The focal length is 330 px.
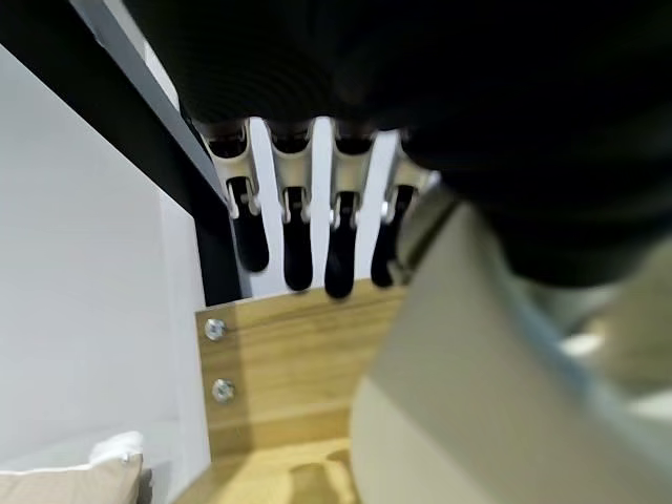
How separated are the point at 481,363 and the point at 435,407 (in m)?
0.016

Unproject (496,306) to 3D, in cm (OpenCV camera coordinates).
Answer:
(3.7, 0.8, 8.1)

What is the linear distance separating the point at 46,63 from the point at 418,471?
14.5 centimetres

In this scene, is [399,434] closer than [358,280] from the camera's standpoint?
Yes

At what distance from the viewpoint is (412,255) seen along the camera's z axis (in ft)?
0.342

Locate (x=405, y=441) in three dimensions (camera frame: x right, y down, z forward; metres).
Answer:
(0.016, 0.043, 0.084)

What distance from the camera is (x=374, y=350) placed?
0.466 ft

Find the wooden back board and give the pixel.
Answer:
[289,348]

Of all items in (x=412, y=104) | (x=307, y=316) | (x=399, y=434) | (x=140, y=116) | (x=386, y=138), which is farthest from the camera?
(x=386, y=138)

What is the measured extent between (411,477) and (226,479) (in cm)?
8.0

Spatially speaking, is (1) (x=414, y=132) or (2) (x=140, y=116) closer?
(1) (x=414, y=132)

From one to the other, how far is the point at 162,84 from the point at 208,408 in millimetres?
245

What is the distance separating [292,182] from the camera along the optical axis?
140 mm

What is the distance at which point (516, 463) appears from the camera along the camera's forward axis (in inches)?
2.75

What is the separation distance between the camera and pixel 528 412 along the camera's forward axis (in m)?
0.074

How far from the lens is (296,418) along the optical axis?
13.7cm

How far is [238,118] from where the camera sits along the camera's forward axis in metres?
0.085

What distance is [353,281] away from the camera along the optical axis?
145 millimetres
